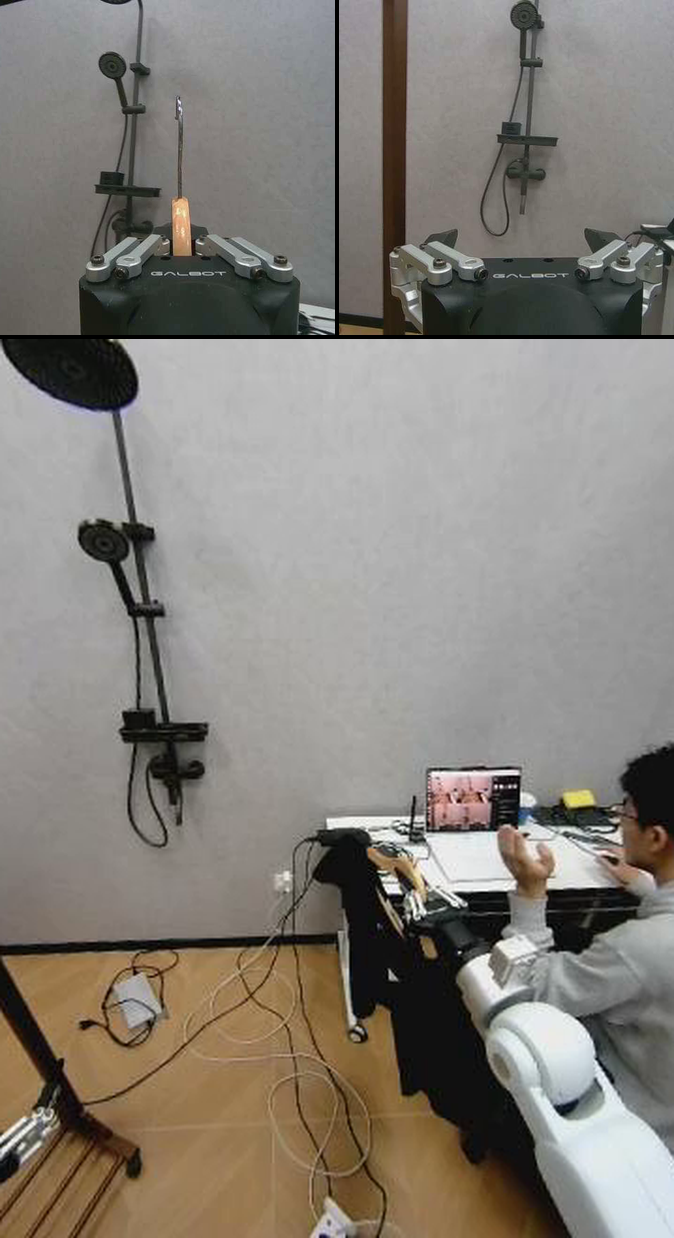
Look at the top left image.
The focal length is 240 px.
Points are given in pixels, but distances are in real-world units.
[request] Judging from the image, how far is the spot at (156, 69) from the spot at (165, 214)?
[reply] 645 mm
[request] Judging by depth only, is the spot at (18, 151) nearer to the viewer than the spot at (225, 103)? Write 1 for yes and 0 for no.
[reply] 0
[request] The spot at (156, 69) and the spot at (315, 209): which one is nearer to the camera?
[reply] the spot at (315, 209)
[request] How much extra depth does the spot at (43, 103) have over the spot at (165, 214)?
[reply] 269 mm
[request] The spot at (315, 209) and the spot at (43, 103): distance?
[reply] 1378 mm
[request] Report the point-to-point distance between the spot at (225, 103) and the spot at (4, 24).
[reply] 1472 mm
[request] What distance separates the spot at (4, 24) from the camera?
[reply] 1446 mm
